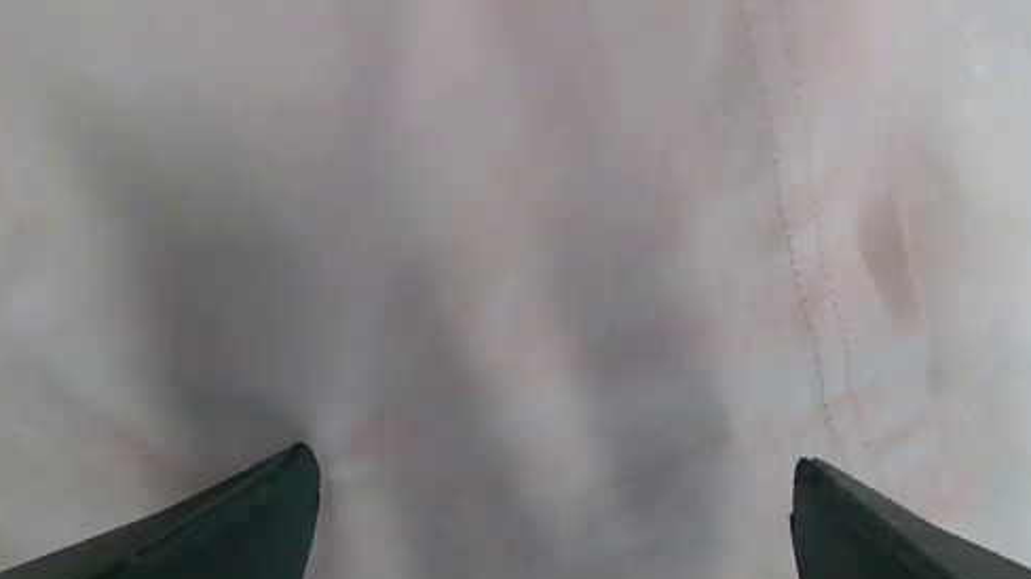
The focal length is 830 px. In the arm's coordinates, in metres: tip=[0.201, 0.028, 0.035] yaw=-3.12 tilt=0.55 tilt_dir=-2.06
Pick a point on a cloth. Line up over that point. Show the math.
Cloth: at (571, 195)
Spot straight below the gripper: (519, 410)
Offset right in the image ≈ 0.011 m
Offset up in the image ≈ 0.045 m
Image right, in the arm's axes = (cos(yaw), sin(yaw)) = (cos(-3.12), sin(-3.12)) = (-1.000, -0.022)
Image up, in the arm's axes = (-sin(yaw), cos(yaw)) = (0.022, -1.000)
Move = offset right · image right + offset up · image up = 0.011 · (-1.000, -0.022) + 0.045 · (0.022, -1.000) = (-0.010, -0.045) m
New position = tip + move = (0.201, 0.028) + (-0.010, -0.045) = (0.191, -0.017) m
Distance to move = √((-0.010)² + (-0.045)²) = 0.046 m
Already lined up (within 0.02 m)? 0.046 ≥ 0.02, so no
